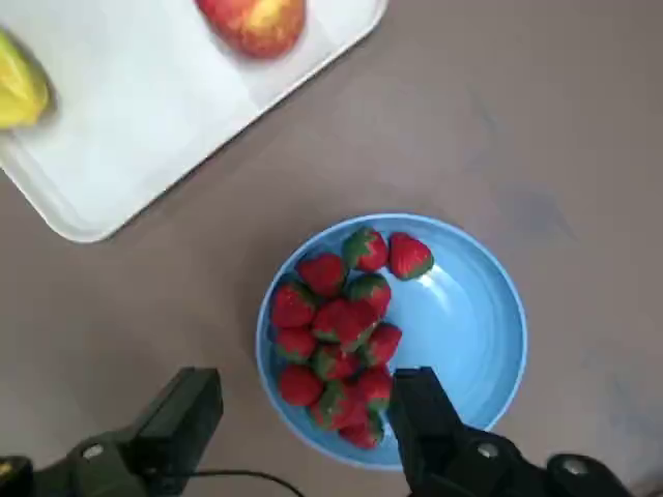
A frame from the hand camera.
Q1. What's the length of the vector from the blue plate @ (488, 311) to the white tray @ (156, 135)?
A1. Roughly 28.2 centimetres.

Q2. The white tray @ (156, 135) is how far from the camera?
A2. Roughly 29.7 centimetres.

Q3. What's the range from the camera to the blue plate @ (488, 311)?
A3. Roughly 30.3 centimetres.

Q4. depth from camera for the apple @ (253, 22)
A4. Roughly 24.1 centimetres.

